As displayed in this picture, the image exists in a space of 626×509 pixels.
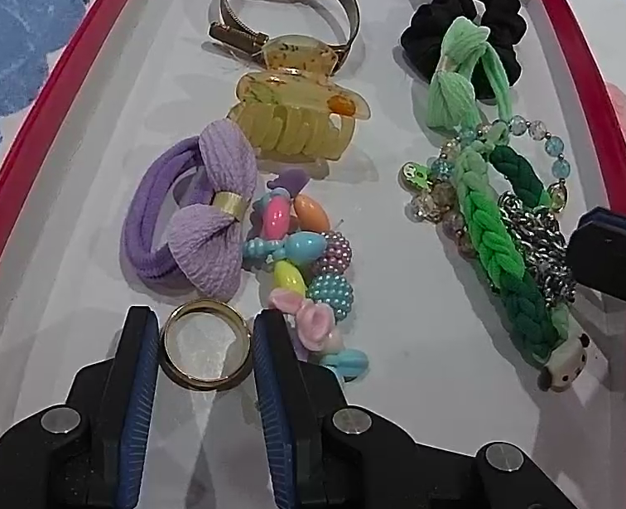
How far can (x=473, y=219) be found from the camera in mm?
160

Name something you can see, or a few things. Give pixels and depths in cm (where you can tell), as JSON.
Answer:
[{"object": "red-rimmed tray", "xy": [30, 164], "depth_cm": 11.4}, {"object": "gold ring", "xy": [205, 373]}, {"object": "coloured bead bracelet", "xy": [303, 280]}, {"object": "purple bow tie", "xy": [195, 222]}, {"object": "black scrunchie", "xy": [464, 5], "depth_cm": 21.4}]

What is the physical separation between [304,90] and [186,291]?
6.8cm

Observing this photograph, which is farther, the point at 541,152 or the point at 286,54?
the point at 541,152

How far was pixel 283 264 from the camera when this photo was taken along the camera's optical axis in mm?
137

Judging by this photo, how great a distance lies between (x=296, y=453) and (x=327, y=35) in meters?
0.17

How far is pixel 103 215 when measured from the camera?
130 mm

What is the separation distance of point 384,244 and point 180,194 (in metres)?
0.07

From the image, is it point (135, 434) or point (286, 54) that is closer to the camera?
point (135, 434)

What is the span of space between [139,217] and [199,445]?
0.06 metres

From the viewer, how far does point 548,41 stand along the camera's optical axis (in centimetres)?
24.6

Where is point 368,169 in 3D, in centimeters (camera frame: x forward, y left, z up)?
(17.2, -1.9, 2.8)

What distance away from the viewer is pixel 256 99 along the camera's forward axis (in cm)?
14.0

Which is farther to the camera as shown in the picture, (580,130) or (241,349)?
(580,130)

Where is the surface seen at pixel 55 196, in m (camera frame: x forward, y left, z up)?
(0.125, 0.069, 0.015)

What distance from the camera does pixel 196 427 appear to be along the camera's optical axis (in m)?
0.12

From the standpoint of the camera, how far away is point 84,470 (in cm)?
7.0

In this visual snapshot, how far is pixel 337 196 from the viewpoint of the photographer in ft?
0.53
